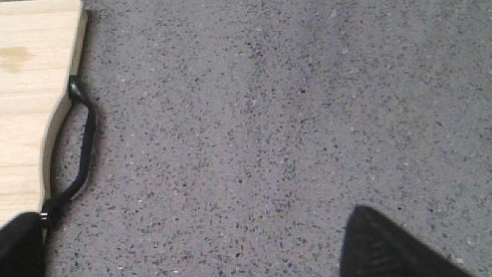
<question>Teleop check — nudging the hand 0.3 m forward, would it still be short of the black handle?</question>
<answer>no</answer>
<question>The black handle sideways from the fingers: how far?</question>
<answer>left 0.083 m</answer>
